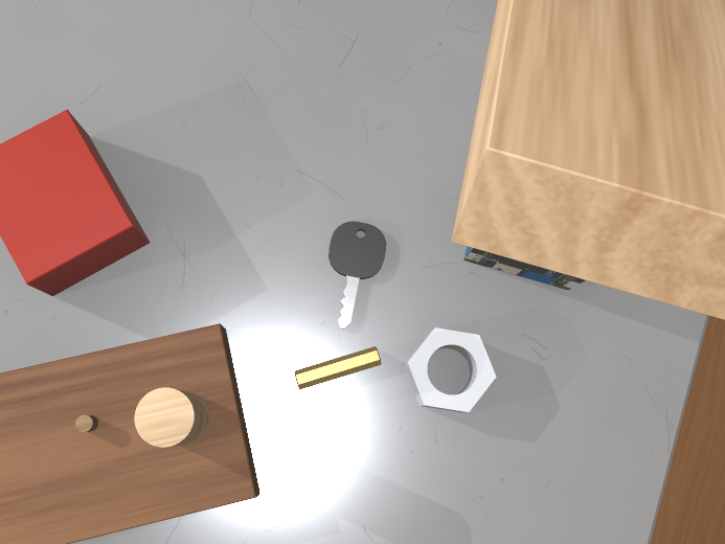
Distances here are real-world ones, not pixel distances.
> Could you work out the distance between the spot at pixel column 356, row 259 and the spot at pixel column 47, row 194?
13 cm
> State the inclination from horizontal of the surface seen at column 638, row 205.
56 deg
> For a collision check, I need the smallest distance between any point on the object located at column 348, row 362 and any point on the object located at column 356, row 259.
1 cm
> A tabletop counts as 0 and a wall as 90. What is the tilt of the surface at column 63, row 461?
0 deg
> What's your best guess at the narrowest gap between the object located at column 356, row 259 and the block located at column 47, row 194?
8 cm
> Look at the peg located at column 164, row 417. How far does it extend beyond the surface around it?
4 cm
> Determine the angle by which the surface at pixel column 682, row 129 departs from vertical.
56 deg
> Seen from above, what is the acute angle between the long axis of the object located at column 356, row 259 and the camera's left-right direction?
79 deg
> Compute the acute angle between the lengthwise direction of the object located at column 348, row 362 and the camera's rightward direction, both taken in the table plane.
17 deg
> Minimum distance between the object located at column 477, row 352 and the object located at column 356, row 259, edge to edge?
3 cm
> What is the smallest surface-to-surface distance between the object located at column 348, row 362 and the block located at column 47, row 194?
8 cm
